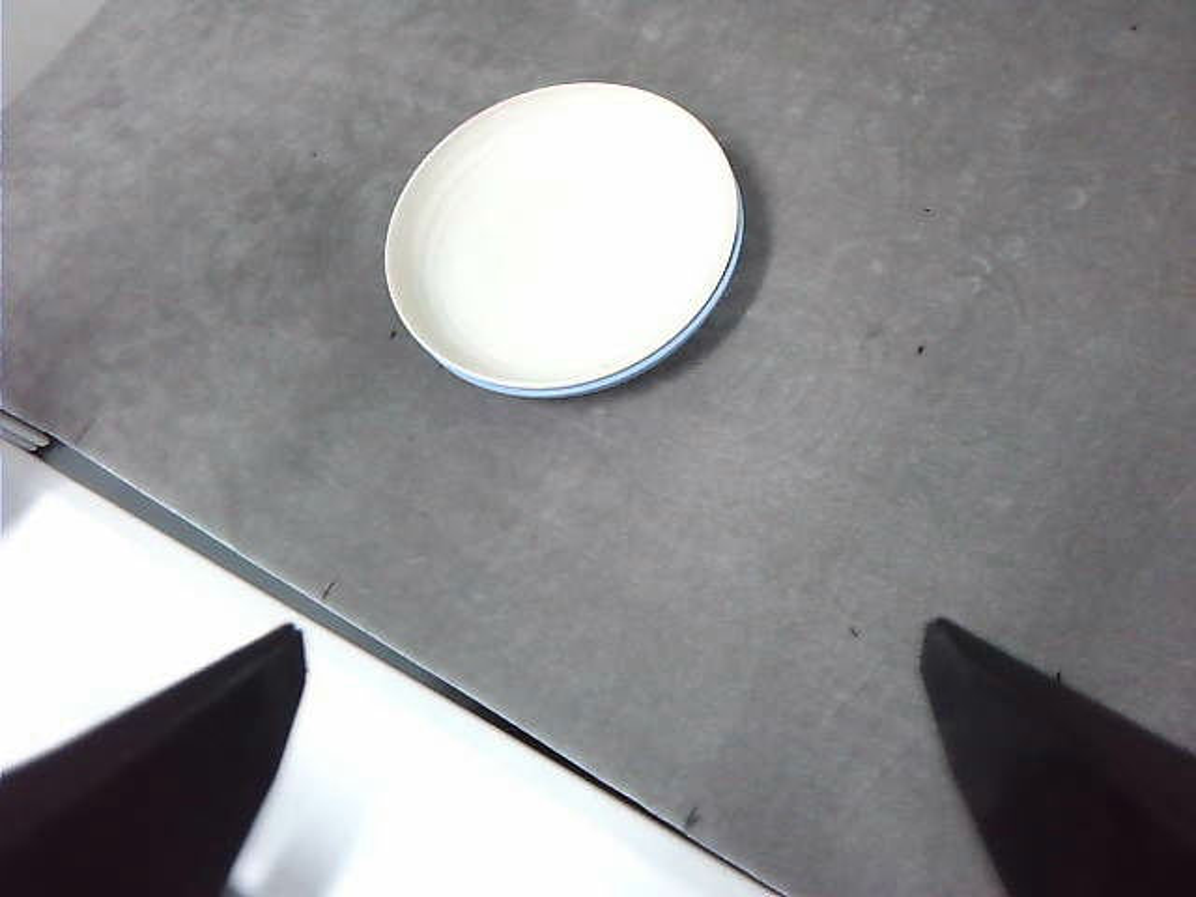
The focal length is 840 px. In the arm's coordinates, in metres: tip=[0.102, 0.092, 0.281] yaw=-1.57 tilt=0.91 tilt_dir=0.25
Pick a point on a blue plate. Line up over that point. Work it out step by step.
Blue plate: at (699, 320)
Going straight down, the gripper lands at: (801, 817)
Offset right in the image ≈ -0.027 m
Offset up in the image ≈ 0.237 m
Image right, in the arm's axes = (cos(yaw), sin(yaw)) = (cos(-1.57), sin(-1.57)) = (0.001, -1.000)
Image up, in the arm's axes = (-sin(yaw), cos(yaw)) = (1.000, 0.001)
Move = offset right × image right + offset up × image up = -0.027 × (0.001, -1.000) + 0.237 × (1.000, 0.001) = (0.237, 0.027) m
New position = tip + move = (0.102, 0.092) + (0.237, 0.027) = (0.339, 0.119) m
Distance to move = √(0.237² + 0.027²) = 0.239 m
Already lined up (within 0.02 m)? 0.239 ≥ 0.02, so no
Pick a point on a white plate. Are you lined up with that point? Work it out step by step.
White plate: at (561, 232)
Going straight down, the gripper lands at: (801, 817)
Offset right in the image ≈ -0.107 m
Offset up in the image ≈ 0.317 m
Image right, in the arm's axes = (cos(yaw), sin(yaw)) = (cos(-1.57), sin(-1.57)) = (0.001, -1.000)
Image up, in the arm's axes = (-sin(yaw), cos(yaw)) = (1.000, 0.001)
Move = offset right × image right + offset up × image up = -0.107 × (0.001, -1.000) + 0.317 × (1.000, 0.001) = (0.317, 0.107) m
New position = tip + move = (0.102, 0.092) + (0.317, 0.107) = (0.419, 0.199) m
Distance to move = √(0.317² + 0.107²) = 0.335 m
Lined up (within 0.02 m)? 0.335 ≥ 0.02, so no
